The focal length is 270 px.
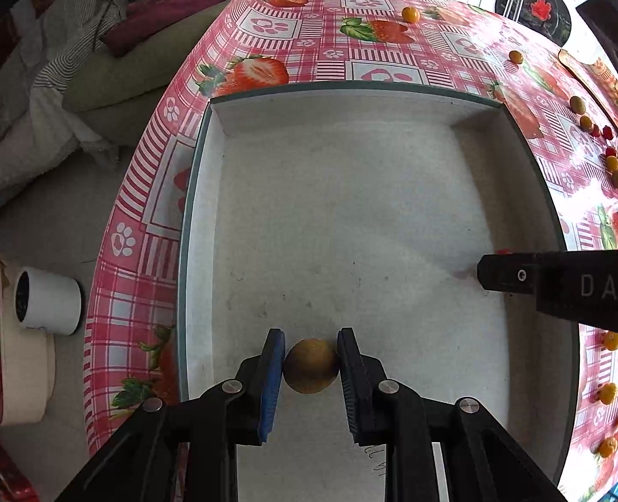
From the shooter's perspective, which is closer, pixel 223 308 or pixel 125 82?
pixel 223 308

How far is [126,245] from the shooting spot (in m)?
0.12

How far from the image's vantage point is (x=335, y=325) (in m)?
0.13

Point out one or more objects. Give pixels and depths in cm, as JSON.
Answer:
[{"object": "yellow-brown tomato", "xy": [311, 366], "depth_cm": 10.5}, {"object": "empty white tray", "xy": [352, 103], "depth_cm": 15.6}]

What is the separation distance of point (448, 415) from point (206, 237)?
0.463 ft

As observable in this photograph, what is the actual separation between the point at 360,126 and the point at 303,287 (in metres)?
0.12

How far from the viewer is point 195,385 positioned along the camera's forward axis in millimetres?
108

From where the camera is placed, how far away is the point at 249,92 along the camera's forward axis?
14.6 cm

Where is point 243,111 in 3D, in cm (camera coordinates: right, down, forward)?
(-4.3, -9.3, 15.6)

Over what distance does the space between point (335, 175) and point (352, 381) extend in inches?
4.71

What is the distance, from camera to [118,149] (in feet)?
2.95

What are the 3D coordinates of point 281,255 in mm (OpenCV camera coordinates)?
(-15, 3, 146)

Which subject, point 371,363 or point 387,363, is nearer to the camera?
point 371,363

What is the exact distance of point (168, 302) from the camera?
13.8cm

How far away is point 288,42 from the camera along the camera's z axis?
0.23 m

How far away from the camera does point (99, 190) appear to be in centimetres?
93.4

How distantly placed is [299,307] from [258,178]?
8.5 cm
